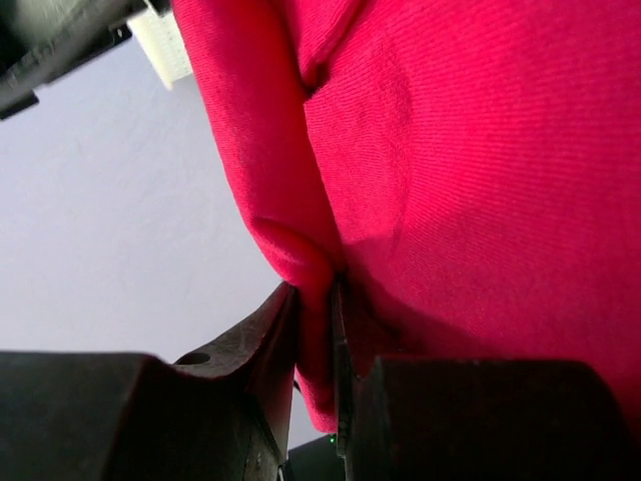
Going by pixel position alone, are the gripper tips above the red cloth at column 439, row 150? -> no
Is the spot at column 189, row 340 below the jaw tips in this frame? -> yes
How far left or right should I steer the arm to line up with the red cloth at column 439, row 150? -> right: 2.5 cm
